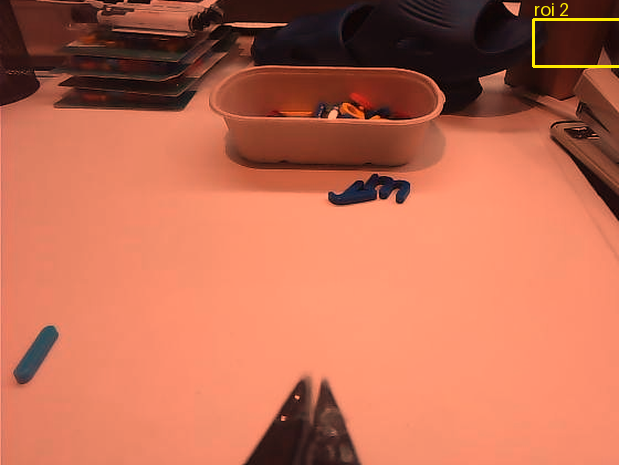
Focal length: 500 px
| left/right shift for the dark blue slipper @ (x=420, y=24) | right: 2.2 inches |
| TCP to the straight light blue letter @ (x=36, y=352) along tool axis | 4.3 inches |
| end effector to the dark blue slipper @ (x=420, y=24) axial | 16.5 inches |
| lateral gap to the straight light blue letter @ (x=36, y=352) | left: 6.1 inches |
